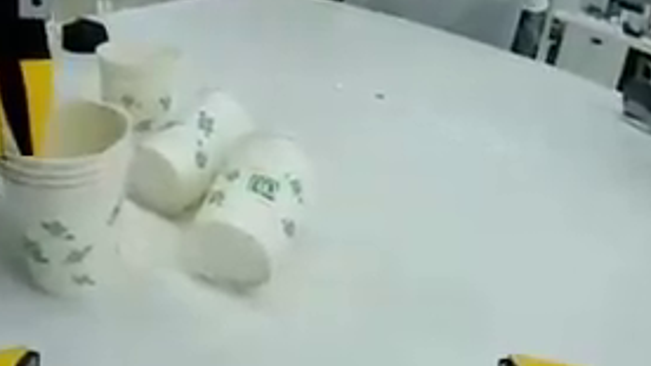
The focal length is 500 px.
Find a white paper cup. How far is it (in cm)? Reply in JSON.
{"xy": [244, 232], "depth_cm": 26.2}
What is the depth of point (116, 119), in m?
0.263
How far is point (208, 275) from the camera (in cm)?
28.7
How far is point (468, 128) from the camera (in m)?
0.573
